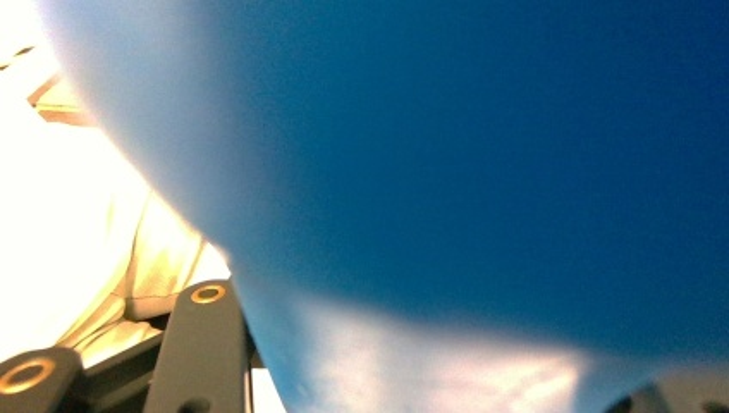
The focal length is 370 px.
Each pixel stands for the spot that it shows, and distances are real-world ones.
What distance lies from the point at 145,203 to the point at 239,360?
321 mm

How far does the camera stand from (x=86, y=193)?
288 mm

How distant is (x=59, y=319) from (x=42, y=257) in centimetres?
4.4

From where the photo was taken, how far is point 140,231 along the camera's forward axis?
32.8 centimetres

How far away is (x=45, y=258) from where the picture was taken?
10.03 inches

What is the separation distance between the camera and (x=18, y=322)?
234 millimetres

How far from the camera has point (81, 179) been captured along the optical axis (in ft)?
0.947

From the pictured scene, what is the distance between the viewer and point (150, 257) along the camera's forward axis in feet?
1.102

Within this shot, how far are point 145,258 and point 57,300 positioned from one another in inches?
3.28

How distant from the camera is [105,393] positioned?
0.063m

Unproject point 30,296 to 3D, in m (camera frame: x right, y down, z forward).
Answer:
(-0.218, 0.058, 0.242)

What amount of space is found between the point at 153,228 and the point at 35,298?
10.4cm

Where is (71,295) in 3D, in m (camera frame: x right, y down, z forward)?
(-0.206, 0.062, 0.261)

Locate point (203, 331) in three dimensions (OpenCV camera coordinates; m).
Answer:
(-0.029, 0.022, 0.067)

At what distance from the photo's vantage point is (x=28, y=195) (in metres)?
0.258

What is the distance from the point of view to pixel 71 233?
0.271 metres
